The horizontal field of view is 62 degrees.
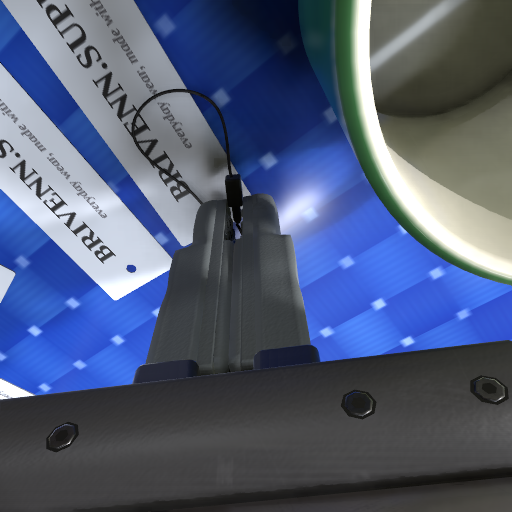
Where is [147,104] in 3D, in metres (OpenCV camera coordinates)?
(-0.036, -0.051, 0.144)

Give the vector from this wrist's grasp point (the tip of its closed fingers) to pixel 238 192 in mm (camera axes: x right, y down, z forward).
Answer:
(-1, -12, -13)

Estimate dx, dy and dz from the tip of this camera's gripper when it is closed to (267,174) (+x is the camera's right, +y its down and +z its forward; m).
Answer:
(0.009, -0.021, 0.004)

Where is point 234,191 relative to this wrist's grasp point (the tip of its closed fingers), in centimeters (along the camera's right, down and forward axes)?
(-0.2, -1.2, -1.3)

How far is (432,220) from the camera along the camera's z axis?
61mm

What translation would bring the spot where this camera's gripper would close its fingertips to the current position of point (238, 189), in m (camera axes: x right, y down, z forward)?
(-0.001, -0.013, -0.013)

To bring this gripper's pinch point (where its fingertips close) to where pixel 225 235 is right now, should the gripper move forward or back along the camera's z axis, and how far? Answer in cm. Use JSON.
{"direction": "back", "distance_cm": 2.5}

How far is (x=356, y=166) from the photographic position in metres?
0.155

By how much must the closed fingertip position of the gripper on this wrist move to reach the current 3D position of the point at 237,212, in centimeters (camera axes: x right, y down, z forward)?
(-0.1, -0.6, -0.8)

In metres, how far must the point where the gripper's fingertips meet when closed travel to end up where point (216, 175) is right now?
0.023

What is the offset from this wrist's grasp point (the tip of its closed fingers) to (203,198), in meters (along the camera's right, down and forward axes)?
(-0.015, -0.013, 0.008)

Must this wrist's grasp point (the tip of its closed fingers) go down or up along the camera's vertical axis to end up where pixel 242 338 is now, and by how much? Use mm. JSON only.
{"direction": "down", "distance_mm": 26}

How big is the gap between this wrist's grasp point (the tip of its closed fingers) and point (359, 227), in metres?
0.048

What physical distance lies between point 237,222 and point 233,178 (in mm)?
16

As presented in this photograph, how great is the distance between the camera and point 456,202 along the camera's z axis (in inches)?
3.19

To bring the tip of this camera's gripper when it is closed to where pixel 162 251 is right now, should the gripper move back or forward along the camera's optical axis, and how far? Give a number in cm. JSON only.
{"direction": "forward", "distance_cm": 2.1}

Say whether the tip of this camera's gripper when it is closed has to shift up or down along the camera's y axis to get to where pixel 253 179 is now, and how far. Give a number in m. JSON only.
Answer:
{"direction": "up", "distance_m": 0.020}

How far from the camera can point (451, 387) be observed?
6.0 centimetres
